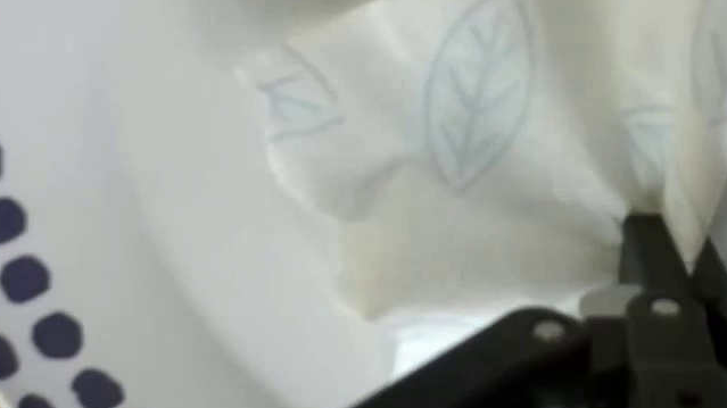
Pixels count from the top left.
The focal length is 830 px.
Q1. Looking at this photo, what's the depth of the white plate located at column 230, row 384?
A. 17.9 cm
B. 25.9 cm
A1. A

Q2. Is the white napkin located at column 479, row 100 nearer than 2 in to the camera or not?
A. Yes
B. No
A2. B

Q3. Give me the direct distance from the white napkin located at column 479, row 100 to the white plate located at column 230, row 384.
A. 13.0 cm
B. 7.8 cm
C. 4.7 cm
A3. B

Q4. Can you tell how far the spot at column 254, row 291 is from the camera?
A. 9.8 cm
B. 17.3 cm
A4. B

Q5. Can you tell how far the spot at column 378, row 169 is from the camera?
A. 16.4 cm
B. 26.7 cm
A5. A

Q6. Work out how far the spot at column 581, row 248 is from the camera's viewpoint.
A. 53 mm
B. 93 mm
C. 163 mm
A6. C

